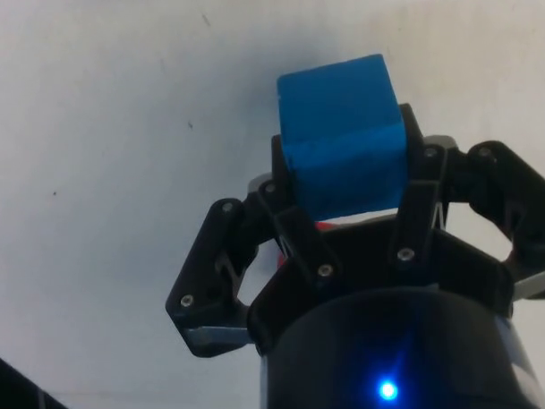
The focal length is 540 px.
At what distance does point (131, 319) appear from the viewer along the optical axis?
19.16 inches

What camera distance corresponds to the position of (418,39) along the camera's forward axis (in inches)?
12.03

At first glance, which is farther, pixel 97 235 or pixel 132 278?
pixel 132 278

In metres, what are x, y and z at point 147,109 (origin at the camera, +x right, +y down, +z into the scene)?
(-0.076, -0.058, 0.332)

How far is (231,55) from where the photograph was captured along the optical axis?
30.9 cm

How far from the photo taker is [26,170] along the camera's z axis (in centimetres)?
36.4

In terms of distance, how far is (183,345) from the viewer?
521mm

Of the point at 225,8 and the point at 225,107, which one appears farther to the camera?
the point at 225,107

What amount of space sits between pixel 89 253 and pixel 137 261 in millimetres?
36

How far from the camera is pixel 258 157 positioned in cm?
36.1

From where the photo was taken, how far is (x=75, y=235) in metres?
0.409

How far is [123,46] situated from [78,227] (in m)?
0.157

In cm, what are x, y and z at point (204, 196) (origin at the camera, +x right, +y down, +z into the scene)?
(-4.8, -0.6, 38.4)

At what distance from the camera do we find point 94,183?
373mm

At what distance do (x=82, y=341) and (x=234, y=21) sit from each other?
1.146 ft

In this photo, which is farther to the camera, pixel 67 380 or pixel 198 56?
pixel 67 380

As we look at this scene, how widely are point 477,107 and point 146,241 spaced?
251 mm

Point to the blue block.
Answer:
[342, 137]
